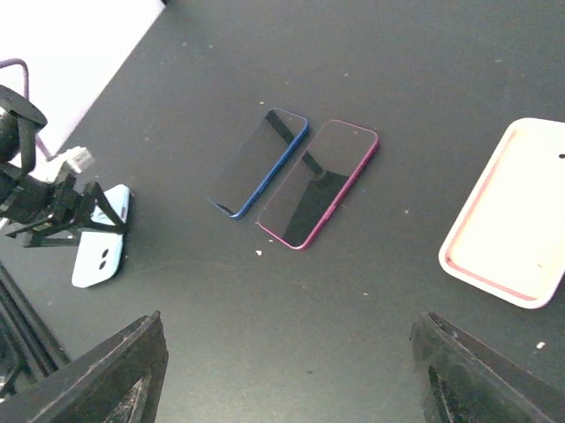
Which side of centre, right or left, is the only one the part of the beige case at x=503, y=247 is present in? right
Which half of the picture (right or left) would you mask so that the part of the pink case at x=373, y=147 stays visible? left
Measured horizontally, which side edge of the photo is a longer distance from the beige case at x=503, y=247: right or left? left
